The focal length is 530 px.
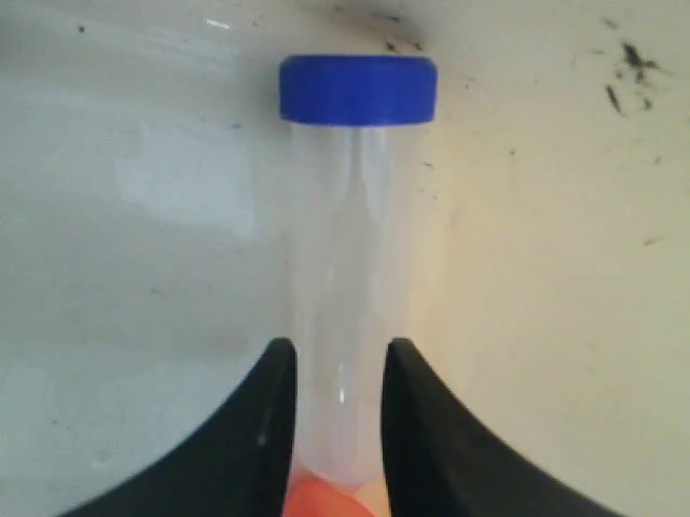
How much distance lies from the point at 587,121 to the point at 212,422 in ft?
0.27

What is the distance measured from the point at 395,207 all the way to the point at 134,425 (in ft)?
0.28

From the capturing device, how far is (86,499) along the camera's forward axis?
12.8cm

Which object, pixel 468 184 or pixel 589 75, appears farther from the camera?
pixel 468 184

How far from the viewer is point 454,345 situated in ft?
0.47

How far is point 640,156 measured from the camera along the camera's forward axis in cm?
9.3

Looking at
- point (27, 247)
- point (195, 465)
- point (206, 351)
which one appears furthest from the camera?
point (206, 351)

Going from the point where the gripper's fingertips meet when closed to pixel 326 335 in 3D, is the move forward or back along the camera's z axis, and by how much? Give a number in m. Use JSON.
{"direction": "forward", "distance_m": 0.024}

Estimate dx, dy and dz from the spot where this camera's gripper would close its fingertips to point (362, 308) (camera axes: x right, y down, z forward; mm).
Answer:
(6, -12, 26)

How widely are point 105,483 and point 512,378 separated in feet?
0.33

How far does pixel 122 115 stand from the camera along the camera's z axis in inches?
4.51

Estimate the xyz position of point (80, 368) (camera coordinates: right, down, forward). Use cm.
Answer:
(-6.0, 3.0, 12.2)

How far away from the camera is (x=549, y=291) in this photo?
116 mm

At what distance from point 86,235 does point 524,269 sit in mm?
98

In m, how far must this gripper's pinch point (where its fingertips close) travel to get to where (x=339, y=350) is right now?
0.03

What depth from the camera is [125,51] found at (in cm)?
11.2

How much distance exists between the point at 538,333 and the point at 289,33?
0.09 meters

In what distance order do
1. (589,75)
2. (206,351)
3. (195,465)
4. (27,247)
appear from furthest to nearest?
(206,351) → (27,247) → (589,75) → (195,465)

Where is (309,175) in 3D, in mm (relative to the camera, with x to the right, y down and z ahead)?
(-8, -15, 133)

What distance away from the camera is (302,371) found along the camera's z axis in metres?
0.14

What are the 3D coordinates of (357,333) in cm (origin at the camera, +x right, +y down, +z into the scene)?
(0.4, 2.7, 14.7)

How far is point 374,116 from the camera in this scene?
10.7cm

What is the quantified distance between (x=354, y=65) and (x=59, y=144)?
0.06 m

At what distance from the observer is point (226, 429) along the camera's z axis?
0.262 feet

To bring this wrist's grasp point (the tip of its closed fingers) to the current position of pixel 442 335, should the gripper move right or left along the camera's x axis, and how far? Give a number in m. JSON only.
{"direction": "right", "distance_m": 0.028}
